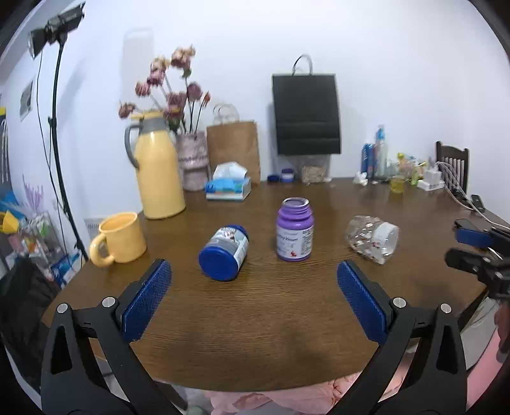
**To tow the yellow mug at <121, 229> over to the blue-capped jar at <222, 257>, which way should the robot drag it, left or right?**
right

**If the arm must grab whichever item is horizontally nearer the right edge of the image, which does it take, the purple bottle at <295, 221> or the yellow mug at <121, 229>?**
the purple bottle

